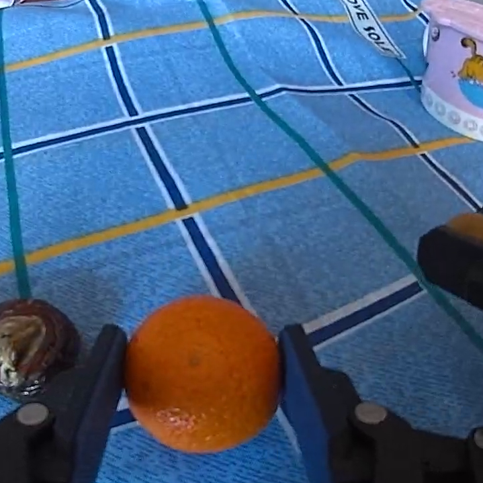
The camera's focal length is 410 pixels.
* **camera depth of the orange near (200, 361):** 10.2cm
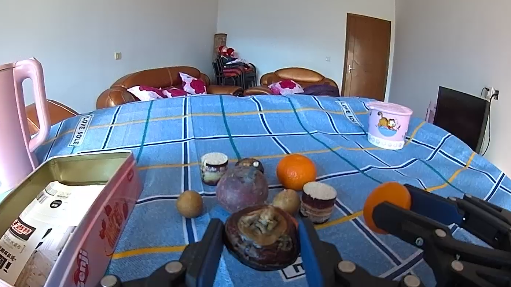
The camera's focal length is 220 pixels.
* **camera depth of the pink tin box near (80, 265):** 10.2cm
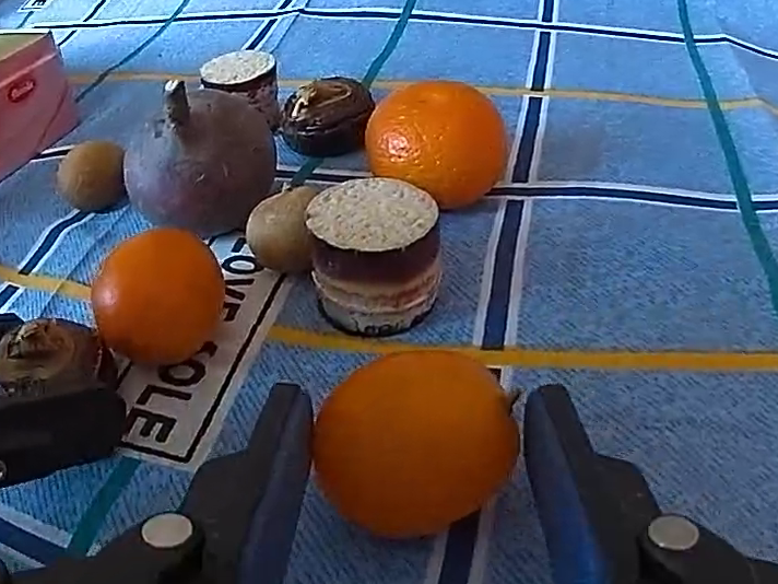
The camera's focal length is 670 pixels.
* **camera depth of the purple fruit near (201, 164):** 19.0cm
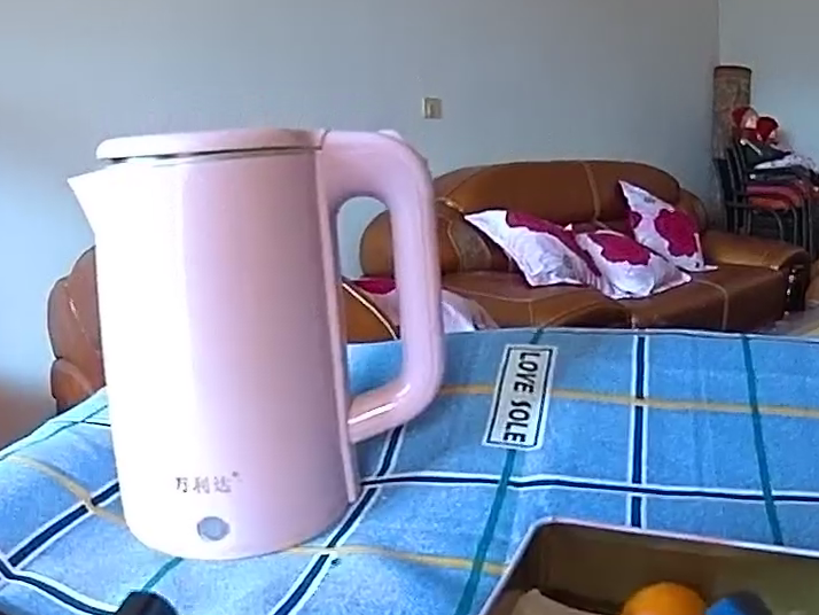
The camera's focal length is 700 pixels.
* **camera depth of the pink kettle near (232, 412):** 33.4cm
